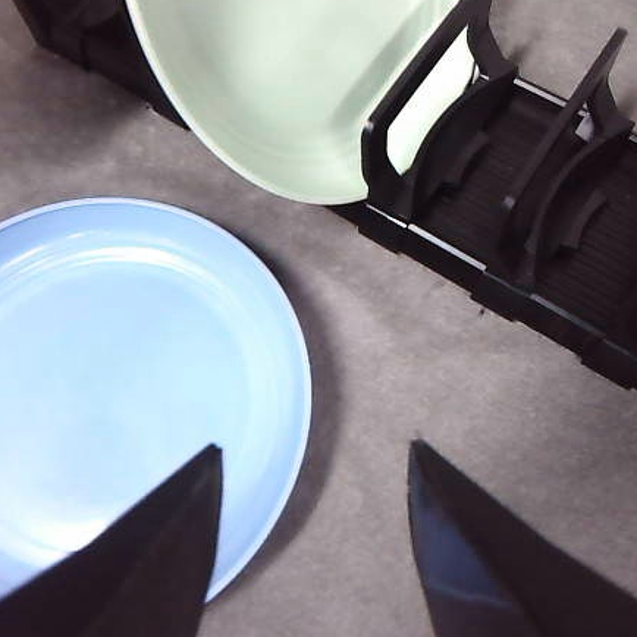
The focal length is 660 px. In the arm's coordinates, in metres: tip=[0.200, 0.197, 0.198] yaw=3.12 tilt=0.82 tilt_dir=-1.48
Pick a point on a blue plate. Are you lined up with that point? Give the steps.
Blue plate: at (74, 388)
Going straight down, the gripper lands at: (357, 554)
Gap right in the picture ≈ -0.131 m
Gap up in the picture ≈ 0.071 m
Picture right, in the arm's axes = (cos(yaw), sin(yaw)) = (cos(3.12), sin(3.12)) = (-1.000, 0.022)
Picture up, in the arm's axes = (-sin(yaw), cos(yaw)) = (-0.022, -1.000)
Move = gap right * picture right + gap up * picture up = -0.131 * (-1.000, 0.022) + 0.071 * (-0.022, -1.000) = (0.129, -0.074) m
Target = tip + move = (0.200, 0.197) + (0.129, -0.074) = (0.329, 0.123) m
Length of the move = sqrt(0.129^2 + (-0.074)^2) = 0.149 m
Lined up (within 0.02 m)? 0.149 >= 0.02, so no
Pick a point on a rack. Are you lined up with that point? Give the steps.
Rack: at (565, 206)
Going straight down, the gripper lands at: (357, 554)
Gap right in the picture ≈ 0.104 m
Gap up in the picture ≈ 0.155 m
Picture right, in the arm's axes = (cos(yaw), sin(yaw)) = (cos(3.12), sin(3.12)) = (-1.000, 0.022)
Picture up, in the arm's axes = (-sin(yaw), cos(yaw)) = (-0.022, -1.000)
Move = gap right * picture right + gap up * picture up = 0.104 * (-1.000, 0.022) + 0.155 * (-0.022, -1.000) = (-0.107, -0.153) m
Target = tip + move = (0.200, 0.197) + (-0.107, -0.153) = (0.093, 0.044) m
Length of the move = sqrt((-0.107)^2 + (-0.153)^2) = 0.187 m
Lined up (within 0.02 m)? 0.187 >= 0.02, so no
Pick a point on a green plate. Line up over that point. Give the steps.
Green plate: at (288, 59)
Going straight down, the gripper lands at: (357, 554)
Gap right in the picture ≈ -0.024 m
Gap up in the picture ≈ 0.207 m
Picture right, in the arm's axes = (cos(yaw), sin(yaw)) = (cos(3.12), sin(3.12)) = (-1.000, 0.022)
Picture up, in the arm's axes = (-sin(yaw), cos(yaw)) = (-0.022, -1.000)
Move = gap right * picture right + gap up * picture up = -0.024 * (-1.000, 0.022) + 0.207 * (-0.022, -1.000) = (0.019, -0.208) m
Target = tip + move = (0.200, 0.197) + (0.019, -0.208) = (0.219, -0.011) m
Length of the move = sqrt(0.019^2 + (-0.208)^2) = 0.209 m
Lined up already (within 0.02 m)? 0.209 >= 0.02, so no
